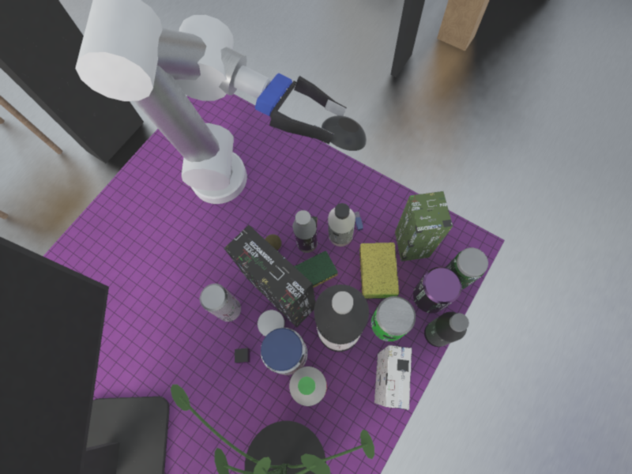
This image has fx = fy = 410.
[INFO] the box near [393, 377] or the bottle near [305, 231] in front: the box
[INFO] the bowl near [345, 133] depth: 30.8 in
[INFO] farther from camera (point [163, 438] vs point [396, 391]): point [163, 438]
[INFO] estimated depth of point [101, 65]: 22.9 in
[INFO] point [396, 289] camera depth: 34.1 in
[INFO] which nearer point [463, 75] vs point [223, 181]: point [223, 181]
